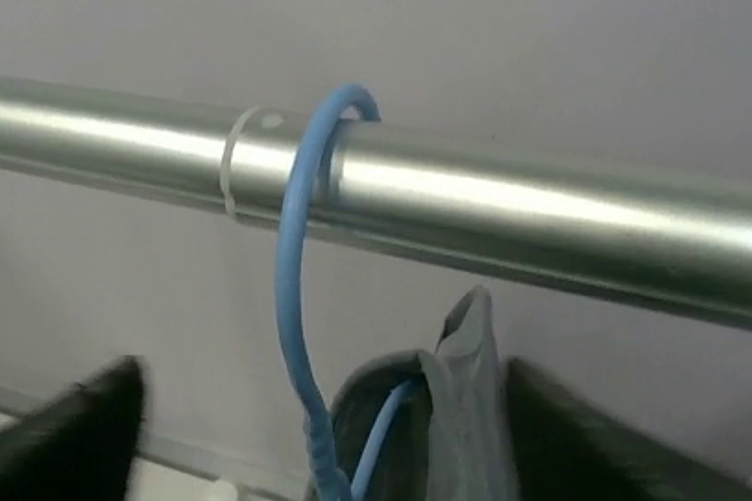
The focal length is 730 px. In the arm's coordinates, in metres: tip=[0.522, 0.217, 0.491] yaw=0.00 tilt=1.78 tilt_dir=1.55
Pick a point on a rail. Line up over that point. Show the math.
Rail: pixel (581, 219)
Going straight down, the gripper lands at: (321, 370)
Offset right in the image ≈ 0.038 m
Offset up in the image ≈ -0.029 m, ignoring height (the point only appears above the landing spot because of the viewpoint)
Image right, in the arm's axes = (cos(yaw), sin(yaw)) = (cos(0.00), sin(0.00)) = (1.000, 0.000)
Image up, in the arm's axes = (-sin(yaw), cos(yaw)) = (0.000, 1.000)
Move = offset right × image right + offset up × image up = 0.038 × (1.000, 0.000) + (-0.029) × (0.000, 1.000) = (0.038, -0.029) m
New position = tip + move = (0.522, 0.217) + (0.038, -0.029) = (0.560, 0.188) m
Length of the move = √(0.038² + (-0.029)²) = 0.048 m
Lined up before the move (within 0.02 m)? 0.048 ≥ 0.02, so no
